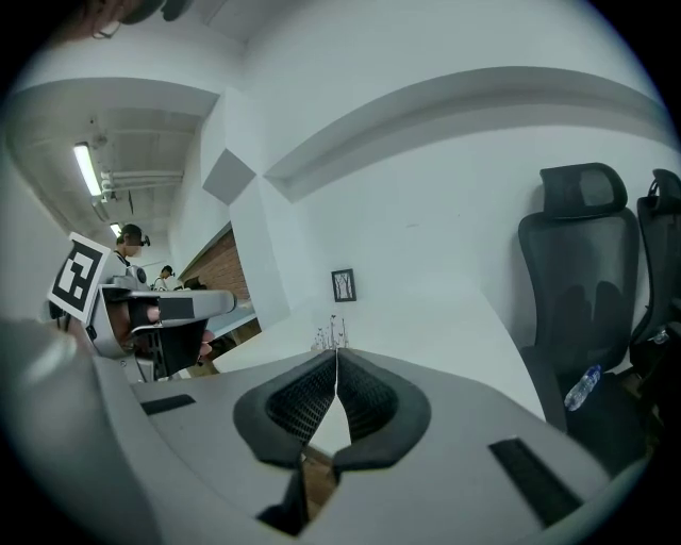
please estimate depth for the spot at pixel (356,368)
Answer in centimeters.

Depth: 8.3 centimeters.

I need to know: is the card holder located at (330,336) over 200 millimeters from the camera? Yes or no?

Yes.

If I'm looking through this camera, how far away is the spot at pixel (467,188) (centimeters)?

About 44.1 centimeters from the camera.

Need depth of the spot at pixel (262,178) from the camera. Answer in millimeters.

It's roughly 707 millimeters from the lens.

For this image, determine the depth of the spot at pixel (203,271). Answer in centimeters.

Approximately 207.3 centimeters.

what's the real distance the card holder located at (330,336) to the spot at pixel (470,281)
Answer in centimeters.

I get 55.1 centimeters.

